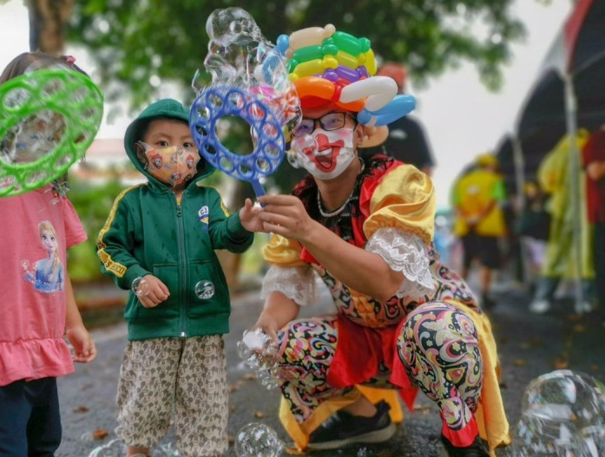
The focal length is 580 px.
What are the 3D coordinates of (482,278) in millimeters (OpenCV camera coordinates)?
(2211, 620, 7212)

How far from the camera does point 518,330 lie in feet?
17.6

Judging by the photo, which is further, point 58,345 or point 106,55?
point 106,55

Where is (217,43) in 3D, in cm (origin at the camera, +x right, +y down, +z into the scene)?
(-28, -61, 193)

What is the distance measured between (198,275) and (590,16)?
3.93 meters

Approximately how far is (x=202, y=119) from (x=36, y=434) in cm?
115

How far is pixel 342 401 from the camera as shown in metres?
2.55

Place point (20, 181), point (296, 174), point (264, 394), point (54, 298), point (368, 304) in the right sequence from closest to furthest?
1. point (20, 181)
2. point (54, 298)
3. point (368, 304)
4. point (264, 394)
5. point (296, 174)

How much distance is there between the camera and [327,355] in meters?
2.29

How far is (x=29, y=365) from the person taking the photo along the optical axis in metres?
1.71

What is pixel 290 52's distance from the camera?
2.22 meters

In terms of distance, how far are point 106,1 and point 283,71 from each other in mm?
7389

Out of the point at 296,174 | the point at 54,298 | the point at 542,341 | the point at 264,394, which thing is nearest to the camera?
the point at 54,298

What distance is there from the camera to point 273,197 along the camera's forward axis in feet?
5.87

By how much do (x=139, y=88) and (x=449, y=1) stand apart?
15.4 feet

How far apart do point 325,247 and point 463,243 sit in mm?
5879

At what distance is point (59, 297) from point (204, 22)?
6.37 metres

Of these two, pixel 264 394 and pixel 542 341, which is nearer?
pixel 264 394

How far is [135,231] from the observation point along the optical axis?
2077 millimetres

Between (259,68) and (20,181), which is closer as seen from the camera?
(20,181)

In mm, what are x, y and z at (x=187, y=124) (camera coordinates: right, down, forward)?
(-410, -372, 2090)

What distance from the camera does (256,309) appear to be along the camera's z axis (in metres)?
7.76

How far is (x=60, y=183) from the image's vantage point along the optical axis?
1955 mm
